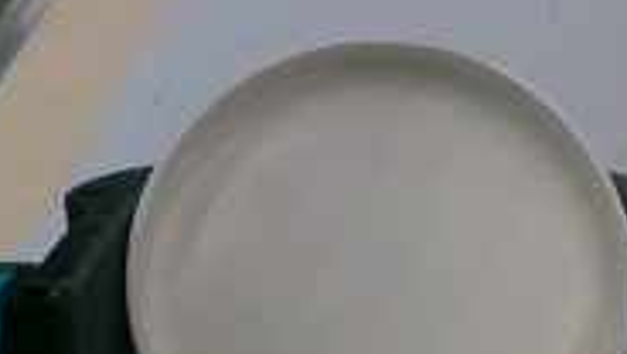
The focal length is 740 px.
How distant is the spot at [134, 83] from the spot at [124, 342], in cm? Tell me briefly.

Roughly 33.2 cm in a straight line.

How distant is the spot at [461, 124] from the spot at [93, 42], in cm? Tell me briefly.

Roughly 38.0 cm in a straight line.

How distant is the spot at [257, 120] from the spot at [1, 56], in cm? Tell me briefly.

Roughly 118.6 cm in a straight line.

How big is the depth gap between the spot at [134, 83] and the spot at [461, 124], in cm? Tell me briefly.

It's 31.2 cm farther away.

